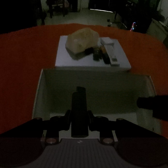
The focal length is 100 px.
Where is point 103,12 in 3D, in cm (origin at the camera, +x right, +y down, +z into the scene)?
(58.8, -210.0, 222.1)

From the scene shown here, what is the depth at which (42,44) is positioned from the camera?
1.681 ft

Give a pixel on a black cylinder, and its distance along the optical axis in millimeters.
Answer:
(79,111), 133 millimeters

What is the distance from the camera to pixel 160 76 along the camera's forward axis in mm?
464

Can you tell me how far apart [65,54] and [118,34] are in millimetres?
468

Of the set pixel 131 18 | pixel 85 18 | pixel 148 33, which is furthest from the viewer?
pixel 85 18

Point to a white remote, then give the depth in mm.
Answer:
(112,54), 430 mm

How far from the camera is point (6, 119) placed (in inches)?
10.95

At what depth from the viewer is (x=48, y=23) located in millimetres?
1689

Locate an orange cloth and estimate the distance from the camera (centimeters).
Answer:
[9, 64], 42.0 centimeters

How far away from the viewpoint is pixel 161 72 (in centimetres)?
48.5

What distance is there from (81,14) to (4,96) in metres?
2.497

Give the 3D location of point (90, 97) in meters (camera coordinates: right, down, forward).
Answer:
(0.023, 0.049, 0.357)

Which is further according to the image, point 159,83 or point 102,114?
point 159,83

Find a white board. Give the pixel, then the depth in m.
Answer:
(62, 56), 0.418 m

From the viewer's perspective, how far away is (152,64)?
505mm

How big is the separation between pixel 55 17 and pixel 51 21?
256mm

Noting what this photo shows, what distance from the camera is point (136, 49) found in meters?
0.563

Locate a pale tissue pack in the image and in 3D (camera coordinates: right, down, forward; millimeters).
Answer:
(82, 41), at (-7, -186, 396)

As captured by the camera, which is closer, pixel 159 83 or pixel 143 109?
pixel 143 109

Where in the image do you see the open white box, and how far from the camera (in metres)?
(38, 90), 0.216 metres

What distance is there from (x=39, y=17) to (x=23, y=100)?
5.876 feet

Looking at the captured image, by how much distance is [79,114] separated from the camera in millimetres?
129
